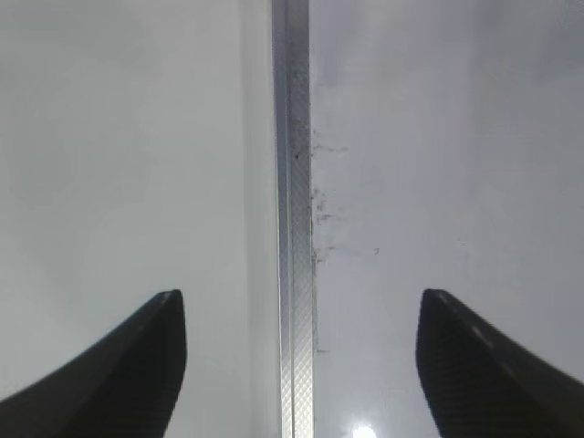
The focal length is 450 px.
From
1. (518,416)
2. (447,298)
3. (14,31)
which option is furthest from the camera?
(14,31)

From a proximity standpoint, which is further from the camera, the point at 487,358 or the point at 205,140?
the point at 205,140

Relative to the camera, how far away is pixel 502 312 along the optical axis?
23.1cm

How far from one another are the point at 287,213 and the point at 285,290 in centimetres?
4.0

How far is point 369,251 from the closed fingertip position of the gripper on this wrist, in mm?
113

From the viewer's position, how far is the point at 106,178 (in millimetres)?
227

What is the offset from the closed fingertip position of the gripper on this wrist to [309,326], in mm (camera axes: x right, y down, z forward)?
(7, 32, 113)

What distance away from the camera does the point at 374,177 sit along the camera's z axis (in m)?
0.222

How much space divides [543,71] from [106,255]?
23.3 centimetres

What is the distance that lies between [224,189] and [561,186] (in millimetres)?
167

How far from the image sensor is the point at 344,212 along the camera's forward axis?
22.5cm

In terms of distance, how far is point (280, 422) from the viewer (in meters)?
0.243

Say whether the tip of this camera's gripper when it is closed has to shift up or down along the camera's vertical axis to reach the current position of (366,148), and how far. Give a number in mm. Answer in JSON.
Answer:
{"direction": "up", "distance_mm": 59}

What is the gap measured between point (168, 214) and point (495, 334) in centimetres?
17.3

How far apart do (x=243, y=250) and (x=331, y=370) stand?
78 millimetres

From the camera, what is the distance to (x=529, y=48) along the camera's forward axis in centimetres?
21.4

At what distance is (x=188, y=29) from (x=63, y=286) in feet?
0.475

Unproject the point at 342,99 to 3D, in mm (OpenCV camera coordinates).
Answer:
(24, -51, 218)

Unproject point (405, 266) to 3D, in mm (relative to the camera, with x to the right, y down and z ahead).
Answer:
(58, 32, 228)

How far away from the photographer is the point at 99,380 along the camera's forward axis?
0.253 feet

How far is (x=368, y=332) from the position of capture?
0.233 meters

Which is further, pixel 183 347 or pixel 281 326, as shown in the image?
pixel 281 326

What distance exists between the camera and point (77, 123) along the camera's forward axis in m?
0.224

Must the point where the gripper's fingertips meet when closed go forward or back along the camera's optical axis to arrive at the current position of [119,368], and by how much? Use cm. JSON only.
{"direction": "back", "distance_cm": 3.9}

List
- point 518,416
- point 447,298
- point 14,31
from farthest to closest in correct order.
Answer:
point 14,31
point 447,298
point 518,416

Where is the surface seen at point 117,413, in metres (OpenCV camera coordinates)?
(-0.031, 0.037, 0.079)

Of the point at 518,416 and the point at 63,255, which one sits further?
the point at 63,255
